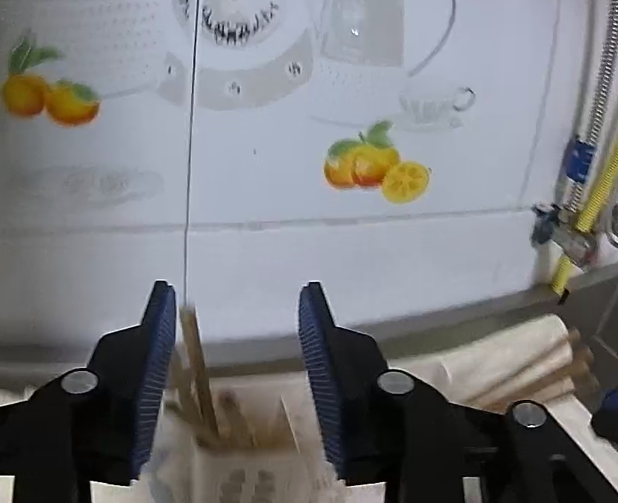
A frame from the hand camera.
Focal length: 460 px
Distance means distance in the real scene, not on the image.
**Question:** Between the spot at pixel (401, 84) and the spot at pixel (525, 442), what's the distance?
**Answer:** around 29.9 centimeters

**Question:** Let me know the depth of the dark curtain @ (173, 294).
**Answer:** I can't find the dark curtain in this picture.

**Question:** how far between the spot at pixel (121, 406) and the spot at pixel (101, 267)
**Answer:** around 26.2 centimeters

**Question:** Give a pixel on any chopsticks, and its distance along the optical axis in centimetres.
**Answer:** (198, 380), 21.3 centimeters

